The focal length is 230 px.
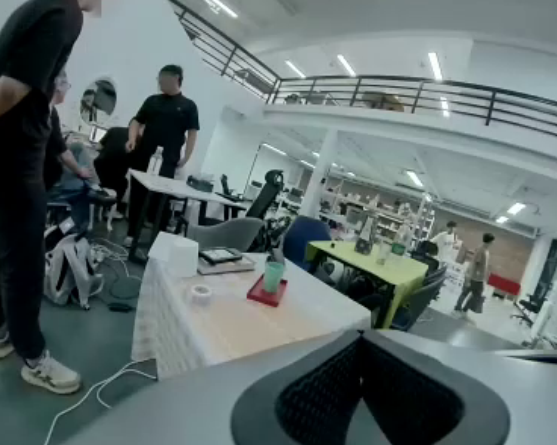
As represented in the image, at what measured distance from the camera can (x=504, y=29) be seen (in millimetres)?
1688

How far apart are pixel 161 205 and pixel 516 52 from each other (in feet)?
17.31

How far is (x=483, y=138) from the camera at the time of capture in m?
2.17

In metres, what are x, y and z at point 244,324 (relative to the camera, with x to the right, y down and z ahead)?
(-0.096, 0.258, 0.581)

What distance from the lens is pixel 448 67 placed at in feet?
9.50

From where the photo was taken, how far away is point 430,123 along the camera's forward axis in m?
2.71

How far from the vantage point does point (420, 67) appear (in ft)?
10.95

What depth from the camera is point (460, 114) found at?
2.59 meters

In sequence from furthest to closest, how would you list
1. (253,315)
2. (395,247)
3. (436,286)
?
(395,247)
(436,286)
(253,315)

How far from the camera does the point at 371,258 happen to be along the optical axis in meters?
1.41

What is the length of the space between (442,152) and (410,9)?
8.680 feet

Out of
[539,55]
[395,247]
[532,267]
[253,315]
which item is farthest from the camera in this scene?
[532,267]

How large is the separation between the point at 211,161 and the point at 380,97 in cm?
404.5

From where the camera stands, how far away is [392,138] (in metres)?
3.22

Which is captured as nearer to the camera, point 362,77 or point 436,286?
point 436,286

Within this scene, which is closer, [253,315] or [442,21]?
[253,315]

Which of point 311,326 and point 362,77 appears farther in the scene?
point 362,77

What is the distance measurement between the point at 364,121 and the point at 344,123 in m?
0.40

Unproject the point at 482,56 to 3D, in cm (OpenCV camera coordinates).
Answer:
(318.0, -295.4, 230.8)

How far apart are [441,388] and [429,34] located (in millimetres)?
4943

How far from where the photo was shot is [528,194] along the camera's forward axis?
2563 millimetres

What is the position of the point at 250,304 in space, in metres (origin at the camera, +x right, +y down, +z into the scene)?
(-0.090, 0.243, 0.684)

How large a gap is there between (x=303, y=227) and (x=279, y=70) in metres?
5.20
